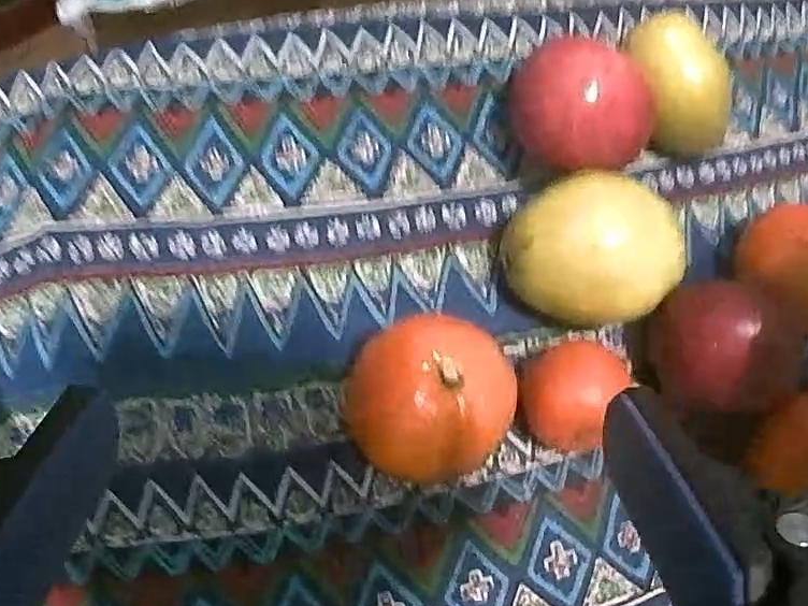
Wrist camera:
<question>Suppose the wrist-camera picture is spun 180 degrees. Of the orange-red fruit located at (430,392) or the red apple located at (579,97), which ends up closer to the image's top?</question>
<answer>the orange-red fruit</answer>
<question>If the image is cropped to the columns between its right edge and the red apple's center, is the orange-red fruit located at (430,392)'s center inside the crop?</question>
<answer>no</answer>
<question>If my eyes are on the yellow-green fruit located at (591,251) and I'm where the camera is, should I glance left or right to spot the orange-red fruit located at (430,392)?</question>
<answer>left</answer>
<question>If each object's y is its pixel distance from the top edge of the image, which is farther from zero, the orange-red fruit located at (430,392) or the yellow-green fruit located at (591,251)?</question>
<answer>the orange-red fruit</answer>
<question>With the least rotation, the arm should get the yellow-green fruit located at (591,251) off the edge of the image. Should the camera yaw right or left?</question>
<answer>left</answer>
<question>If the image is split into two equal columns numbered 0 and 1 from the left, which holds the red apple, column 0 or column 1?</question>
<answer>column 1</answer>
